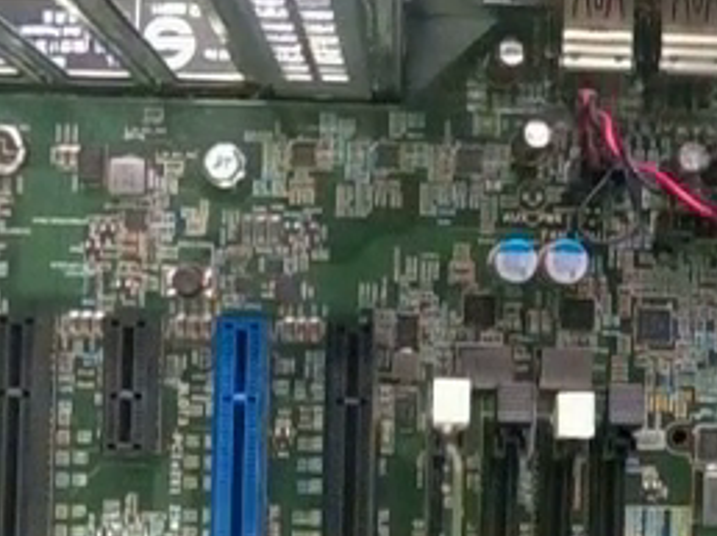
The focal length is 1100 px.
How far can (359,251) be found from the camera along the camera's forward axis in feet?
0.693

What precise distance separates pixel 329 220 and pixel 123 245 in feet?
0.130

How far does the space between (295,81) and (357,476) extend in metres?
0.074

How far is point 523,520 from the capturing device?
204 millimetres

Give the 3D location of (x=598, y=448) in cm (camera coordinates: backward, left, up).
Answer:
(-20.2, -4.5, -3.4)

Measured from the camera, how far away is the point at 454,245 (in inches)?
8.29

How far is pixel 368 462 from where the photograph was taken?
205mm

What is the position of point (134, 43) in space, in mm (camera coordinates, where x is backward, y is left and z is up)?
(-183, 36, 37)

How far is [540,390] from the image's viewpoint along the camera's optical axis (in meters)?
0.200

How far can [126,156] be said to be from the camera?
8.44 inches

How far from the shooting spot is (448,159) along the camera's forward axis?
212 millimetres

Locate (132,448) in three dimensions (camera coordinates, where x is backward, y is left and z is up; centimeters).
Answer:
(-20.6, 4.2, -3.4)

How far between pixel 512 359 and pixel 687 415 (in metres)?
0.036

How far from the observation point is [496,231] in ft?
0.691

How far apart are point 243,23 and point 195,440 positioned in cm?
8.3

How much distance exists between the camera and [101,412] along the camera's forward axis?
20.8cm

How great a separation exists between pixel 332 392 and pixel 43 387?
0.055m

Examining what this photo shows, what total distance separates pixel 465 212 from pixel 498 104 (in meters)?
0.022
